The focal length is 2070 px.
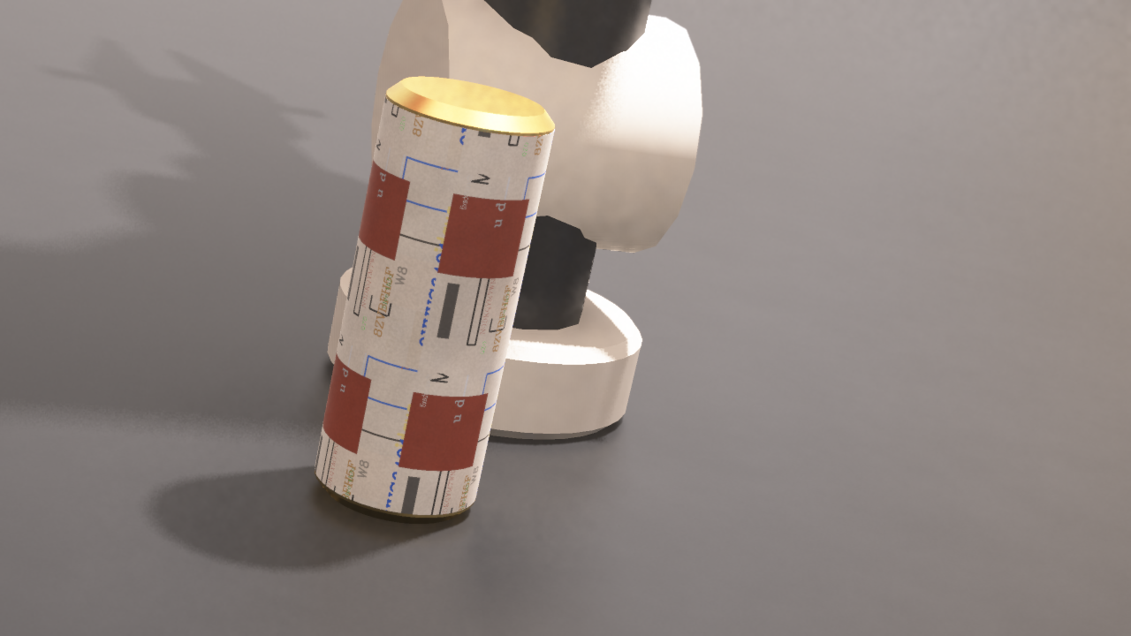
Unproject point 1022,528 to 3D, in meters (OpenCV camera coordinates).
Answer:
(0.171, 0.079, 0.773)

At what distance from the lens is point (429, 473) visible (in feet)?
2.120

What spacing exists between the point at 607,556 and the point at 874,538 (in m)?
0.117

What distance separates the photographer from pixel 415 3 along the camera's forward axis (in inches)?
29.72

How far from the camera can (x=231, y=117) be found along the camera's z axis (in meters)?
1.151

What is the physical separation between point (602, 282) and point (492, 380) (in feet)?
1.104

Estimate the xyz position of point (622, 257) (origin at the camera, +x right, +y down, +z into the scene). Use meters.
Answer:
(0.028, -0.030, 1.036)

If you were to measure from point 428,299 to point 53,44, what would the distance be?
68.1 cm

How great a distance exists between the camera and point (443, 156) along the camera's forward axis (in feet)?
2.022

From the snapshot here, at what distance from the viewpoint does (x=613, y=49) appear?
73.9 cm

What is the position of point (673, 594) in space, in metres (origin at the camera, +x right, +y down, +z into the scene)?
(0.034, 0.086, 0.646)

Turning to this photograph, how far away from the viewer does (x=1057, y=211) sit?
140.9 centimetres

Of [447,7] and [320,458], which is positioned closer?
[320,458]

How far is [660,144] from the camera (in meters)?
0.743

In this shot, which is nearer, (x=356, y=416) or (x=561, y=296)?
(x=356, y=416)

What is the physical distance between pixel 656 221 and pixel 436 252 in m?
0.154

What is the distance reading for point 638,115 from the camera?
29.06 inches

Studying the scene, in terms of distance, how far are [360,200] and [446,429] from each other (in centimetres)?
40.8

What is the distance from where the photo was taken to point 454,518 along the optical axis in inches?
26.25

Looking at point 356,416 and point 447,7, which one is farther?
point 447,7

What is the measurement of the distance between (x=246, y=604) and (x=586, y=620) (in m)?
0.102
